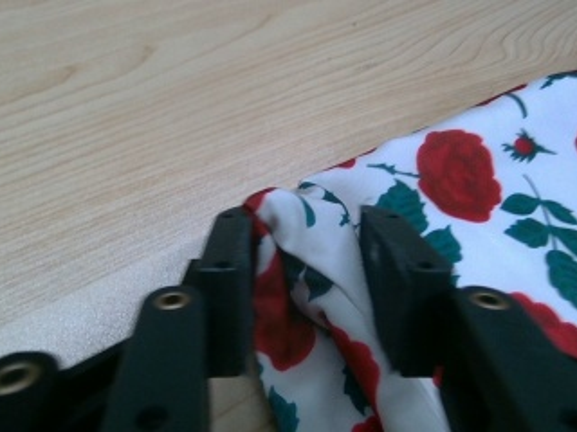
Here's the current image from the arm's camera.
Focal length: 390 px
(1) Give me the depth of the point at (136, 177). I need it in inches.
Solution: Approximately 5.1 inches.
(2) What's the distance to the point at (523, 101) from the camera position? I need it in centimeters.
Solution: Around 14.5 centimeters.
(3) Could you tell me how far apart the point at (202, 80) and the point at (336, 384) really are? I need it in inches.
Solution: I get 5.1 inches.
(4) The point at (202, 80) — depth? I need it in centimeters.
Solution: It's 16.2 centimeters away.
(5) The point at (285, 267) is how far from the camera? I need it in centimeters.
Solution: It's 9.3 centimeters away.
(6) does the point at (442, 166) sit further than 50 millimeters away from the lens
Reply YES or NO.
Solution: YES
